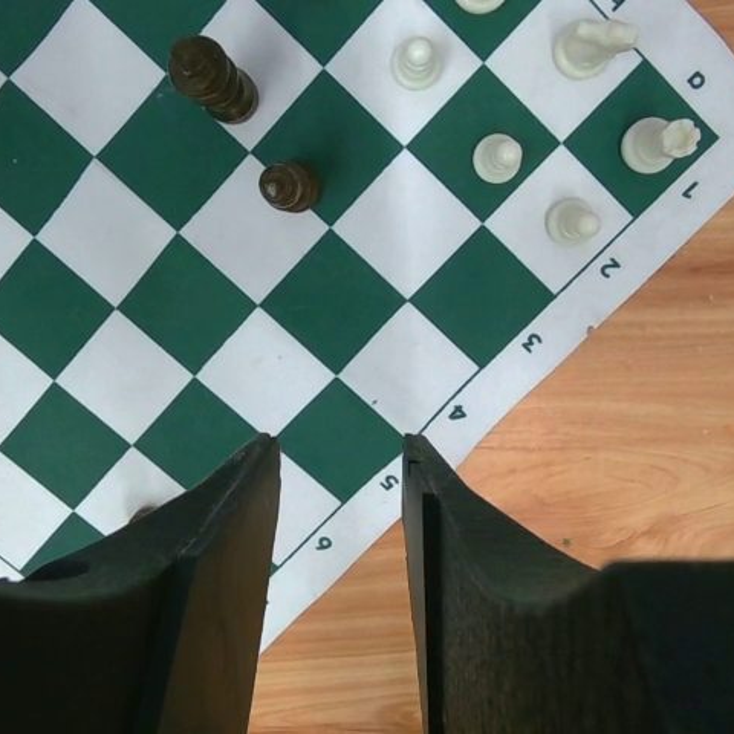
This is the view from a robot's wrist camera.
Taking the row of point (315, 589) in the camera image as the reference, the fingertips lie above it.
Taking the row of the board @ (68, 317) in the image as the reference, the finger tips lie below it.
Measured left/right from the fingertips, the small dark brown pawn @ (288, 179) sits 0.7 inches left.
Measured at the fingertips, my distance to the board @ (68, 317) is 5.5 inches.
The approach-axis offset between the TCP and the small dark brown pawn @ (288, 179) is 3.3 inches.
